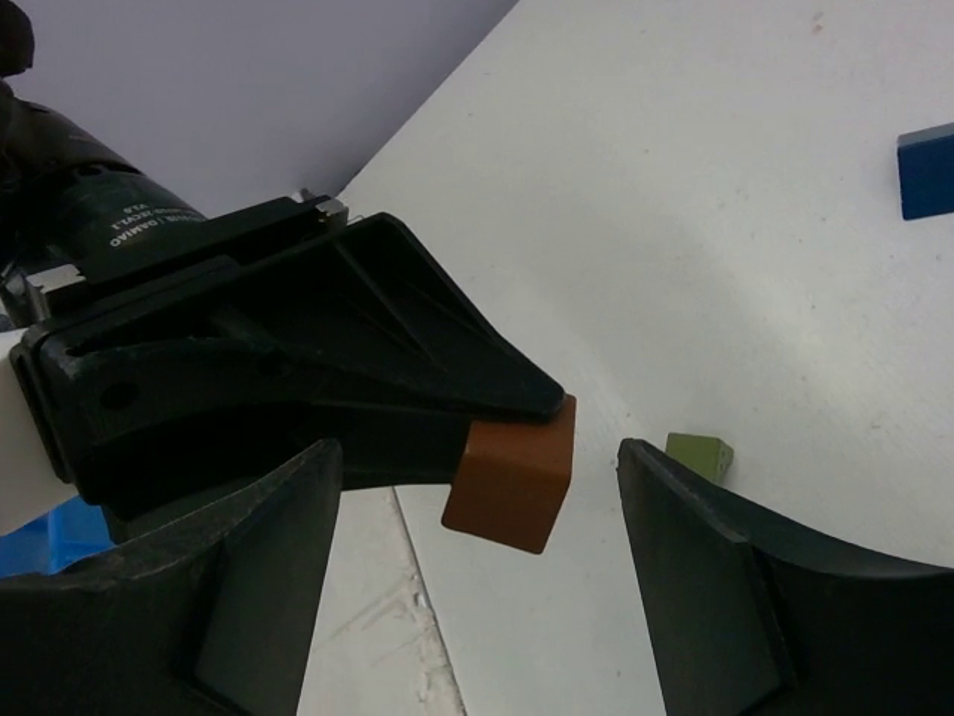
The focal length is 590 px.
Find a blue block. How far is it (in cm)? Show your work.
Position in the image: (926, 152)
Opposite edges: (925, 130), (925, 217)
Size in the image = 217 - 130 = 87 px
Actual size ≈ 4.7 cm
Depth = focal length * actual size / size in the image = 590 * 4.7 / 87 = 31.9 cm
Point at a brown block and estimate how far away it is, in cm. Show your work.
Position in the image: (512, 484)
Opposite edges: (465, 449), (570, 480)
Size in the image = sqrt((570 - 465)^2 + (480 - 449)^2) = 109 px
Actual size ≈ 2.7 cm
Depth = focal length * actual size / size in the image = 590 * 2.7 / 109 = 14.6 cm
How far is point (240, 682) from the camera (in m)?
0.086
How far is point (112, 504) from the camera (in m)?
0.147
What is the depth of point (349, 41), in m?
0.616
